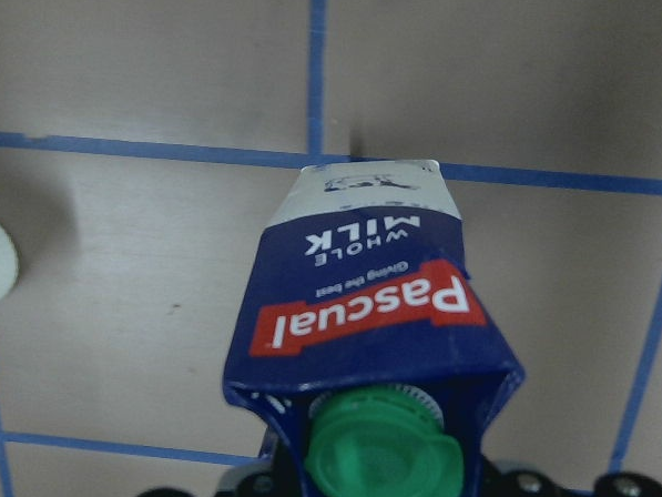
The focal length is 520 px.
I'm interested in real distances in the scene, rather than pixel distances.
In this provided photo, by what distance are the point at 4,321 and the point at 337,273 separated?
1.103 ft

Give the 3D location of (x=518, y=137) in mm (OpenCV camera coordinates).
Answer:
(113, -67, 312)

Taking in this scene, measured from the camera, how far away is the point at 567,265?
1.099ft

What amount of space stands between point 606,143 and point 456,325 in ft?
0.829

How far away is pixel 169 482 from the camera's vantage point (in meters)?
0.410

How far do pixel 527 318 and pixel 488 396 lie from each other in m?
0.257

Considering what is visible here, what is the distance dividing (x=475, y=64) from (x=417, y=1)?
49 mm

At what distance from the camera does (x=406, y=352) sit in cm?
11.0

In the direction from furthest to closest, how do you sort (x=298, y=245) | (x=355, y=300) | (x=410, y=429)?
(x=298, y=245) > (x=355, y=300) > (x=410, y=429)

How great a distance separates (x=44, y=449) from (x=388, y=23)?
1.334ft

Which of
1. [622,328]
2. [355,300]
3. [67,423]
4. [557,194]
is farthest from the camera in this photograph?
[67,423]

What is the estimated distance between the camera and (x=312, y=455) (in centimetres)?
11.5

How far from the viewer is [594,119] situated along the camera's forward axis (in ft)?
1.006

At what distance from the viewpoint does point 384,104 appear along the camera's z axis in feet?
1.021

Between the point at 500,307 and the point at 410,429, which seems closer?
the point at 410,429

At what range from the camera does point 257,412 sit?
0.113m

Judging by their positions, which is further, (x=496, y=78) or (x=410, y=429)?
(x=496, y=78)

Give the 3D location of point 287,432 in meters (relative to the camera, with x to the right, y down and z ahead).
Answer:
(-0.010, 0.041, 0.115)

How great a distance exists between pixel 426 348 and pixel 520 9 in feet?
0.831

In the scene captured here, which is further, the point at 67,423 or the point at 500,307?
the point at 67,423

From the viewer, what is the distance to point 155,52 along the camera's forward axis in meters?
0.309

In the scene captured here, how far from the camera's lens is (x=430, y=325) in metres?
0.115

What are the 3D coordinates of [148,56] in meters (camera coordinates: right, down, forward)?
(-0.110, -0.116, 0.310)
